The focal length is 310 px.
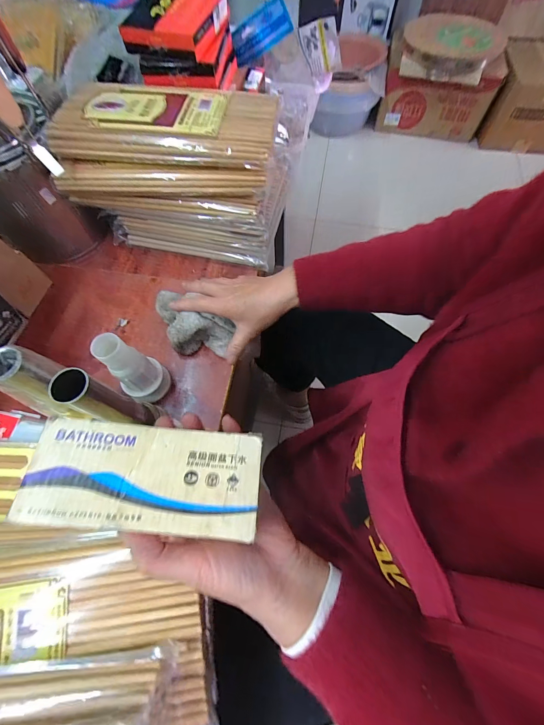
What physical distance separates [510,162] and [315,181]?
92.8cm

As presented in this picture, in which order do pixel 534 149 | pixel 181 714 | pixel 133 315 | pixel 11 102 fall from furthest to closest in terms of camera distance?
pixel 534 149 > pixel 133 315 > pixel 11 102 > pixel 181 714

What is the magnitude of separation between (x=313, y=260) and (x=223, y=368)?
189mm

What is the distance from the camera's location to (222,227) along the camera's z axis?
1.502 ft

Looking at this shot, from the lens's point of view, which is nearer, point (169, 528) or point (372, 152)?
point (169, 528)

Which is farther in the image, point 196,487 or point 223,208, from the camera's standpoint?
point 223,208

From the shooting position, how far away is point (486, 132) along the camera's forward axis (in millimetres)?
1387

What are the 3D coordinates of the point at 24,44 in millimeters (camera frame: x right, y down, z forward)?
(-473, -607, 595)

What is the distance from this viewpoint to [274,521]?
9.47 inches

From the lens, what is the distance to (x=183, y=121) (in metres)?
0.387

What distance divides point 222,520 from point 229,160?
39.2 cm

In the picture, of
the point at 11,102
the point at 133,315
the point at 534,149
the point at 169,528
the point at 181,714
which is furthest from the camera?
the point at 534,149

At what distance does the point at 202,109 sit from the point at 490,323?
42.9 cm

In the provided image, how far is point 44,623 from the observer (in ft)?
0.783

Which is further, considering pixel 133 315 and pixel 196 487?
pixel 133 315

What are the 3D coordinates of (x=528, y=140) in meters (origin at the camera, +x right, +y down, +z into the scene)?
(1.151, -0.998, 1.401)

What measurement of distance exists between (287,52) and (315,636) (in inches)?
31.37

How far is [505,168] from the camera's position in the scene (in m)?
1.515

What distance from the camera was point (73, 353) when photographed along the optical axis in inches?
18.28

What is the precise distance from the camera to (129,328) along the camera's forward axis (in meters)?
0.474

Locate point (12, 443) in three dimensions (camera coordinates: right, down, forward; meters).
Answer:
(-0.307, 0.096, 0.369)

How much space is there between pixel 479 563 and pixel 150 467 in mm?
192

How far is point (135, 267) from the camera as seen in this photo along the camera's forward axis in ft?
1.721
